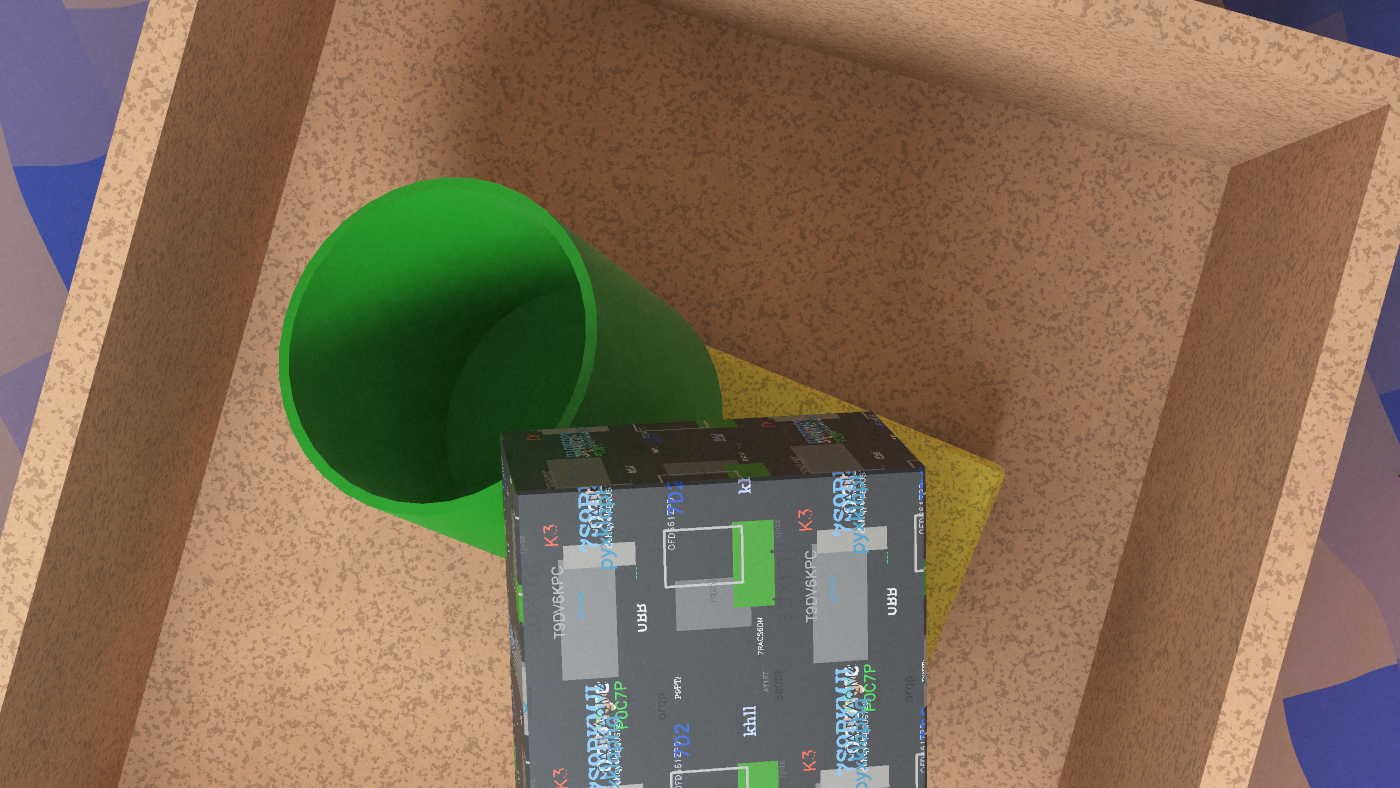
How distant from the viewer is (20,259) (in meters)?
0.729

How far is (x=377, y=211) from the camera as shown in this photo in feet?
2.030

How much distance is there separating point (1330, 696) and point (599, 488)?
12.04 inches

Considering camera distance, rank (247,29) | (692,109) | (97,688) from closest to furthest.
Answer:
(247,29) → (97,688) → (692,109)

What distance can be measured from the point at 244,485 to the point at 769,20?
8.42 inches

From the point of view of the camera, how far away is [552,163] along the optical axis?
72.6 centimetres

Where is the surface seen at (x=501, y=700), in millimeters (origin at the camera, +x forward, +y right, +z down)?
(727, -61, 94)

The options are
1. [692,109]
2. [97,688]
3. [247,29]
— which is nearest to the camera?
[247,29]

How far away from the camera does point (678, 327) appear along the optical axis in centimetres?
66.8

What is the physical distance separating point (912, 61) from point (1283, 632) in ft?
0.714

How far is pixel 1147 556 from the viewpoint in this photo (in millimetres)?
691

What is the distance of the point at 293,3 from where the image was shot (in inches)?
26.21

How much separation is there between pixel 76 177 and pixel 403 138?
0.334 ft

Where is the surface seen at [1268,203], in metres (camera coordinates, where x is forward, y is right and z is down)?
(0.661, 0.159, -0.053)

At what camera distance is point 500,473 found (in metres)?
0.700

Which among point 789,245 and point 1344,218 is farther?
point 789,245

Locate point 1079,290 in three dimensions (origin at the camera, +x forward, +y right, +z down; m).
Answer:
(0.727, 0.117, -0.032)

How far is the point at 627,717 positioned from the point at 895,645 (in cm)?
6.4

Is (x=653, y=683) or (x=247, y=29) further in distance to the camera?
(x=247, y=29)

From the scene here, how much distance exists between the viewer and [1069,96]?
0.679 metres

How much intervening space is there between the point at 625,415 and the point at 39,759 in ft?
0.577

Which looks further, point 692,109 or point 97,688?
point 692,109

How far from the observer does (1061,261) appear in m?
0.727
